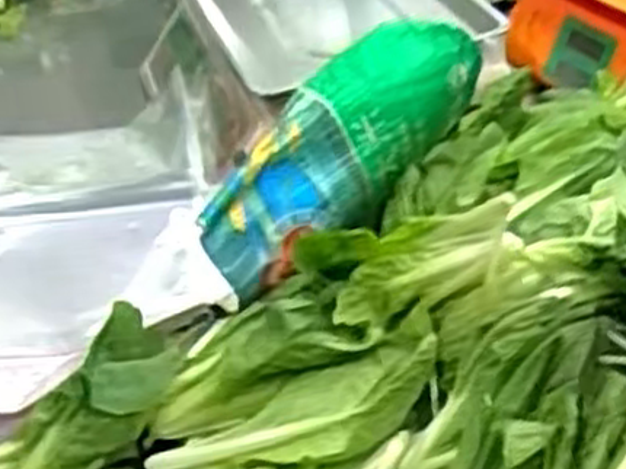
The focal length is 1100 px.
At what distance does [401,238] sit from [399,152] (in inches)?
5.55

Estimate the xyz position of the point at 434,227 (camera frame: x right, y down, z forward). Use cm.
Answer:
(7.7, -0.4, 69.7)

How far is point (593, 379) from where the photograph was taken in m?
0.546

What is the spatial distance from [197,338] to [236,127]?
26.6 cm

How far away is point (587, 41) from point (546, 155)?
29.3 cm

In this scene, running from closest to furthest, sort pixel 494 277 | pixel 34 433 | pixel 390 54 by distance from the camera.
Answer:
pixel 494 277 → pixel 34 433 → pixel 390 54

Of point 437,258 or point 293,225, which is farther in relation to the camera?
point 293,225

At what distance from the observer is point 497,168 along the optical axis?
878 millimetres

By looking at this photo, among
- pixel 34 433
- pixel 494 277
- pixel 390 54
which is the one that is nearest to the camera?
pixel 494 277

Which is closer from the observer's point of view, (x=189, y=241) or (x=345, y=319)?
(x=345, y=319)

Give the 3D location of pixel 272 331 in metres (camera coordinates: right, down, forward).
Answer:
(-0.024, 0.060, 0.678)

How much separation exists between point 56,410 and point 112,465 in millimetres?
60

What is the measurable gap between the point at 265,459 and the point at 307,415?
0.037 m

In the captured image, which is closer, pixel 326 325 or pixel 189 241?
pixel 326 325

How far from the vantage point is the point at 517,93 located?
962mm

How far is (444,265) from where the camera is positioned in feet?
2.258

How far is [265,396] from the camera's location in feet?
2.323

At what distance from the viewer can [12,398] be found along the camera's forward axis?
81.4 cm

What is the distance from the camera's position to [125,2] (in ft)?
4.743

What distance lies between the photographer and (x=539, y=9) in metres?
1.076

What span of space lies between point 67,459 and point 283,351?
0.169 metres

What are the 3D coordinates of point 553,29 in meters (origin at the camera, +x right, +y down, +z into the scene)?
(0.230, -0.194, 1.055)

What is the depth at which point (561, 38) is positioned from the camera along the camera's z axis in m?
1.047
